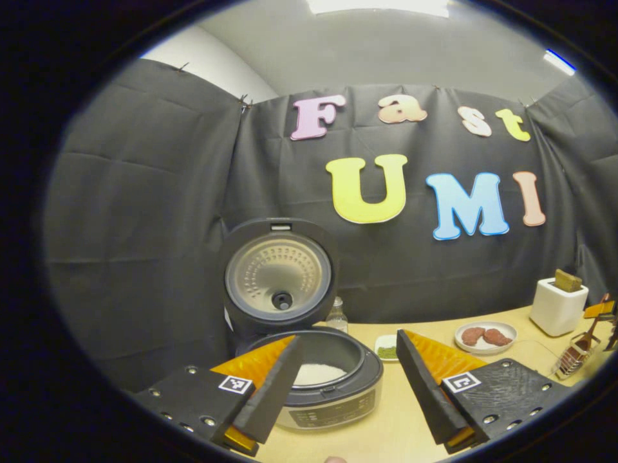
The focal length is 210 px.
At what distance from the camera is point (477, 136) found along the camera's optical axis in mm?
640

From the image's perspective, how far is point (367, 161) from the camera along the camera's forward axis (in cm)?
83.8

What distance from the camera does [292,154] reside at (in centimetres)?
95.1

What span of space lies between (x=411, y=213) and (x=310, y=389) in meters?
0.765

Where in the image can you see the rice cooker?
(309,379)

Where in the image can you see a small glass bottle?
[337, 315]

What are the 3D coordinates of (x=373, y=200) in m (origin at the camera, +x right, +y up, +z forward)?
(0.263, 0.148, 0.808)

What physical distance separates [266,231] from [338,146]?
2.406ft

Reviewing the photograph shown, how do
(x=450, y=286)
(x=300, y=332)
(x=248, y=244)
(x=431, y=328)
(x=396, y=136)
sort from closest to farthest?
(x=248, y=244)
(x=300, y=332)
(x=431, y=328)
(x=450, y=286)
(x=396, y=136)

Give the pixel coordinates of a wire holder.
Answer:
(573, 357)

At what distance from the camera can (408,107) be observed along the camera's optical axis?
30.72 inches

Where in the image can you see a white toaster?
(558, 306)

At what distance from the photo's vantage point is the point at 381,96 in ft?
2.773

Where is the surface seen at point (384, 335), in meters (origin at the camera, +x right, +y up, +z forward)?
(0.246, -0.416, 0.593)

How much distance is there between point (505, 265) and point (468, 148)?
641mm

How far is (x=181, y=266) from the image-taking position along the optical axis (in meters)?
0.715

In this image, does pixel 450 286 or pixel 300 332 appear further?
pixel 450 286

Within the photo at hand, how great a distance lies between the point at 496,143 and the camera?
1.964 ft

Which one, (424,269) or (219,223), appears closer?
(424,269)

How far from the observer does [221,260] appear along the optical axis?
34.2 cm

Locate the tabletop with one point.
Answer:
[400,418]

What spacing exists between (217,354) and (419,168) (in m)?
1.287
